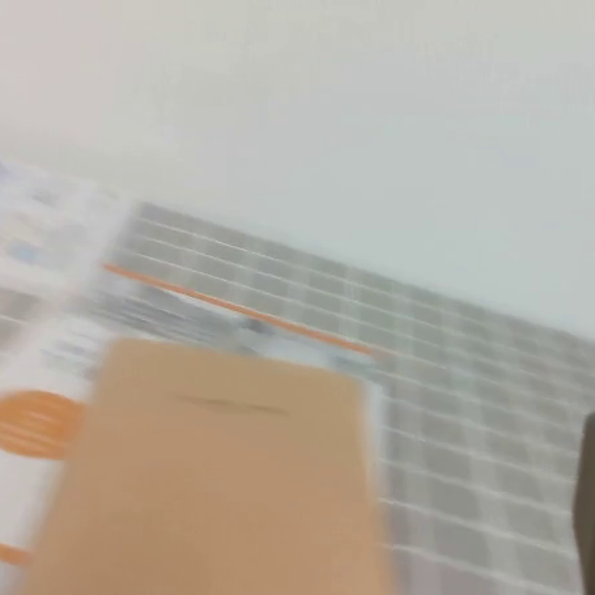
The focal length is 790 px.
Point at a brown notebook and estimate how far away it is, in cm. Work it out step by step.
Location: (208, 484)
Edges: (58, 483), (379, 483)
Size in the image = 379 - 58 = 321 px
Physical size ~ 13.9 cm
Distance from the camera = focal length * physical size / size in the image = 790 * 13.9 / 321 = 34.2 cm
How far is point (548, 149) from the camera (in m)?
0.661
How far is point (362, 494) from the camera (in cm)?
35.6
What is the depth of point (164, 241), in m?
0.674
